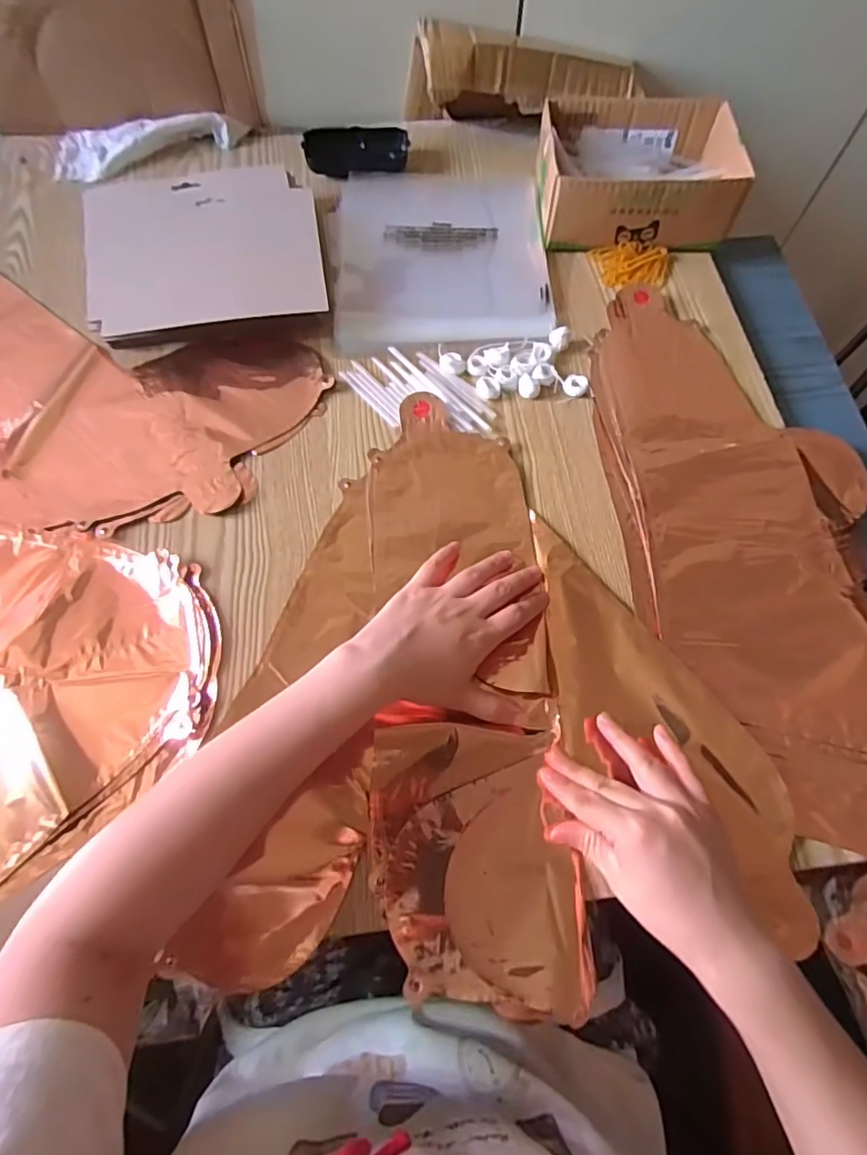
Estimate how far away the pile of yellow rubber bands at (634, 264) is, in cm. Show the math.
Edges: (590, 261), (671, 255)
Actual size ≈ 8.0 cm
Apparent size = √((671 - 590)² + (261 - 255)²) = 81 px
Focal length ≈ 570 px
Depth = focal length · actual size / apparent size = 570 · 8.0 / 81 = 56.3 cm
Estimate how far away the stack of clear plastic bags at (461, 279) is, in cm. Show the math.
Edges: (337, 271), (548, 271)
Actual size ≈ 21.2 cm
Apparent size = 548 - 337 = 211 px
Depth = focal length · actual size / apparent size = 570 · 21.2 / 211 = 57.3 cm
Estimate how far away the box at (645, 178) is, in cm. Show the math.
Edges: (536, 173), (755, 173)
Actual size ≈ 21.6 cm
Apparent size = 755 - 536 = 219 px
Depth = focal length · actual size / apparent size = 570 · 21.6 / 219 = 56.2 cm
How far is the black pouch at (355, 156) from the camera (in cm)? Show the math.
Edges: (304, 154), (408, 151)
Actual size ≈ 11.5 cm
Apparent size = √((408 - 304)² + (154 - 151)²) = 104 px
Depth = focal length · actual size / apparent size = 570 · 11.5 / 104 = 63.0 cm
